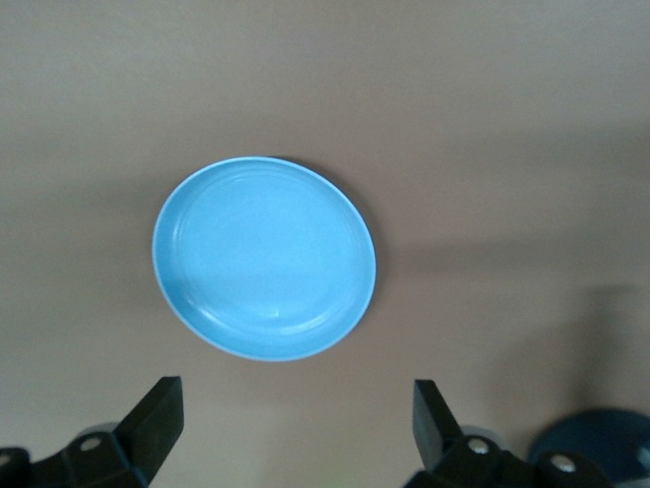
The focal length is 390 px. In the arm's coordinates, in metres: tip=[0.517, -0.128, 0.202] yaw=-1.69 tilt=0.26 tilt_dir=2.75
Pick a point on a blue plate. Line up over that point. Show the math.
Blue plate: at (265, 253)
Going straight down, the gripper lands at: (328, 231)
Offset right in the picture ≈ -0.059 m
Offset up in the picture ≈ -0.023 m
Picture right, in the arm's axes = (cos(yaw), sin(yaw)) = (cos(-1.69), sin(-1.69)) = (-0.119, -0.993)
Picture up, in the arm's axes = (-sin(yaw), cos(yaw)) = (0.993, -0.119)
Move = offset right × picture right + offset up × picture up = -0.059 × (-0.119, -0.993) + (-0.023) × (0.993, -0.119) = (-0.016, 0.061) m
Goal = tip + move = (0.517, -0.128) + (-0.016, 0.061) = (0.501, -0.067) m
Length of the move = √((-0.016)² + 0.061²) = 0.063 m
Lined up already (within 0.02 m)? 0.063 ≥ 0.02, so no
